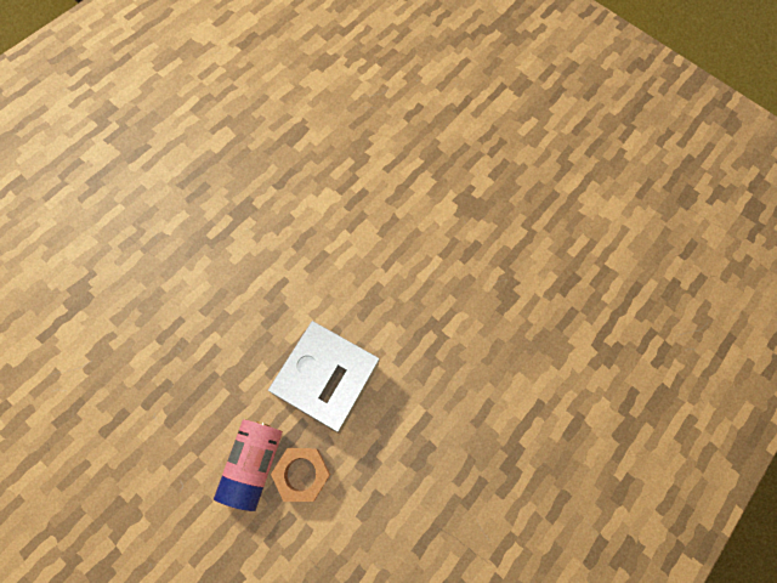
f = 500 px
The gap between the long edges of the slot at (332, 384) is 0.01 metres.
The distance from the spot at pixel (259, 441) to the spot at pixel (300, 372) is 0.06 metres.
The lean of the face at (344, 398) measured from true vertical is 90°.
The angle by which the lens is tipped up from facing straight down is 19°.
